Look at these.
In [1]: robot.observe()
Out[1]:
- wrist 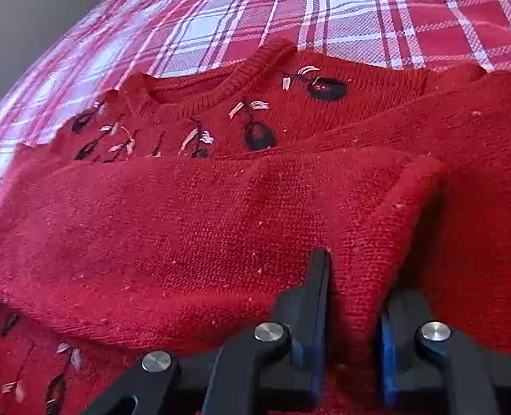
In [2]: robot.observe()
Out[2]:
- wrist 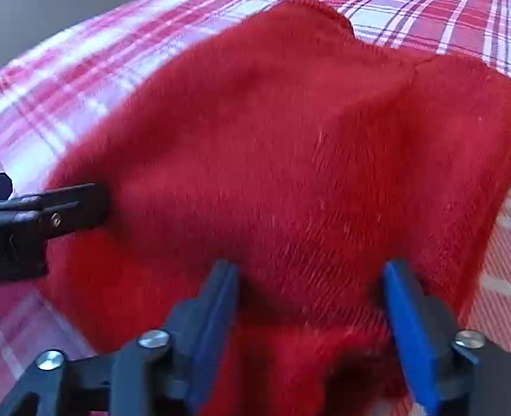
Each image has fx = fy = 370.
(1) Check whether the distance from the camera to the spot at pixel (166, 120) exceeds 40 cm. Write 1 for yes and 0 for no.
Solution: 0
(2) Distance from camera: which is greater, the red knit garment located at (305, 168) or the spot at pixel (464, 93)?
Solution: It's the spot at pixel (464, 93).
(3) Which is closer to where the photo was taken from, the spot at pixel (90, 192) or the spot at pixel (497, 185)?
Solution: The spot at pixel (497, 185) is closest.
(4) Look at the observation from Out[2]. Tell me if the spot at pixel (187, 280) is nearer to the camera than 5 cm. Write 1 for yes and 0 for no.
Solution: 0
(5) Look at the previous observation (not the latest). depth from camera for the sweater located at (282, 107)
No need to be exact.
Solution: Its depth is about 19 cm.
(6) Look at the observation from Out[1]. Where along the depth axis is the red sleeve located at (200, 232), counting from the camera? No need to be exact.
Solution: The depth is 14 cm.
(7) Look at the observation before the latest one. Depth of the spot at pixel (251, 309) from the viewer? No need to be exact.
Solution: Roughly 12 cm from the viewpoint.
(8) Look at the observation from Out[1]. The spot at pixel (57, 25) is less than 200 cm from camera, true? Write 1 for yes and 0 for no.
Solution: 1
